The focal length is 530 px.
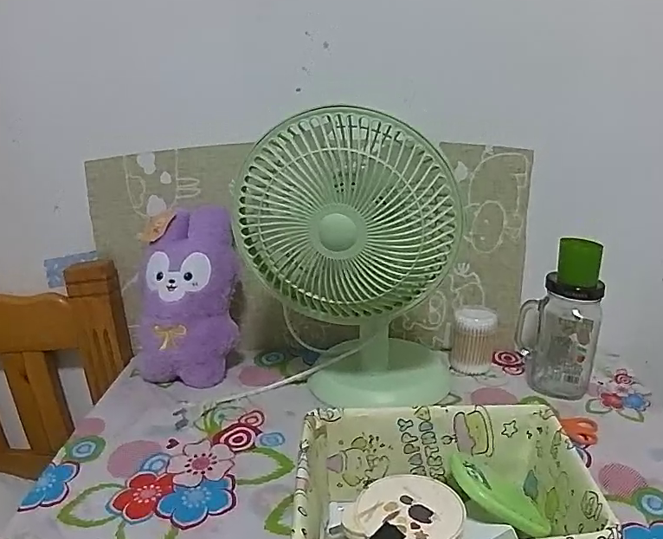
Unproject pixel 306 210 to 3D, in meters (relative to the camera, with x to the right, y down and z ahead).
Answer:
(-0.022, -0.054, 0.476)

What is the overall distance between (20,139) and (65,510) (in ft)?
1.757

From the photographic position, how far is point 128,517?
0.409m

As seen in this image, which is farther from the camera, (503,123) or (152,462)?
(503,123)

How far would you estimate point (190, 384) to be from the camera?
643mm

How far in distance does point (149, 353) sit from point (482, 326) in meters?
0.419

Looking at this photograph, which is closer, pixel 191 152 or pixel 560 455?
pixel 560 455

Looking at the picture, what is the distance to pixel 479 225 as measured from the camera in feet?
2.258

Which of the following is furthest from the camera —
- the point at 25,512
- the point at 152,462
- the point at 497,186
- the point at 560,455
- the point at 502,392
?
the point at 497,186

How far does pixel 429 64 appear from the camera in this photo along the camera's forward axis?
0.636 m

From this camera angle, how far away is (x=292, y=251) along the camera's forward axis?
1.624ft

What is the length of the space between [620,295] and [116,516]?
2.317 ft

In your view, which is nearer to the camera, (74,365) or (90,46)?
(90,46)

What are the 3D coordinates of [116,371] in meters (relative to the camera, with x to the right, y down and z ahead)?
(-0.313, 0.136, 0.720)

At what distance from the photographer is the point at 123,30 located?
2.073 feet

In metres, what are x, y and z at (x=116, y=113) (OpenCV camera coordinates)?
(-0.286, -0.224, 0.665)

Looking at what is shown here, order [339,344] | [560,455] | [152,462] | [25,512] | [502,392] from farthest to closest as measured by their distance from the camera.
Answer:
1. [339,344]
2. [502,392]
3. [152,462]
4. [25,512]
5. [560,455]

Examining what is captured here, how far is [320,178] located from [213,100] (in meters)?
0.276

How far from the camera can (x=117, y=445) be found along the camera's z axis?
52.0cm

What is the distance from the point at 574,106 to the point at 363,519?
0.587m

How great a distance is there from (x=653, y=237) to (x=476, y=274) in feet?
0.910

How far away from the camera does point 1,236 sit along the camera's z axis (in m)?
0.712

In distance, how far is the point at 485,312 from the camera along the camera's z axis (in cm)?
66.2
